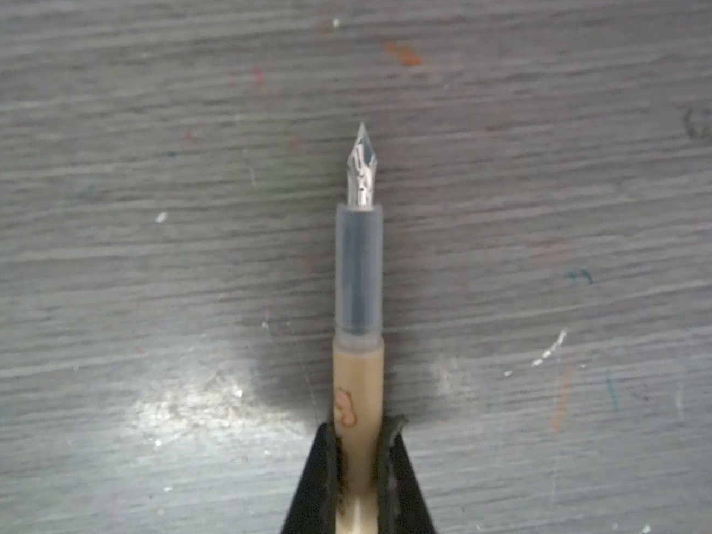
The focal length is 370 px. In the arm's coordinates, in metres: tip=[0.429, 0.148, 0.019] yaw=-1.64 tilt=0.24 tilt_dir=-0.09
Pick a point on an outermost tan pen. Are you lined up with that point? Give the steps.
Outermost tan pen: pixel (360, 216)
Spot straight below the gripper: (354, 440)
Offset right in the picture ≈ 0.001 m
Offset up in the picture ≈ 0.055 m
Picture right, in the arm's axes = (cos(yaw), sin(yaw)) = (cos(-1.64), sin(-1.64)) = (-0.069, -0.998)
Picture up, in the arm's axes = (-sin(yaw), cos(yaw)) = (0.998, -0.069)
Move = offset right * picture right + offset up * picture up = 0.001 * (-0.069, -0.998) + 0.055 * (0.998, -0.069) = (0.055, -0.005) m
New position = tip + move = (0.429, 0.148) + (0.055, -0.005) = (0.484, 0.143) m
Distance to move = sqrt(0.055^2 + (-0.005)^2) = 0.055 m
Lined up (within 0.02 m)? 0.055 >= 0.02, so no
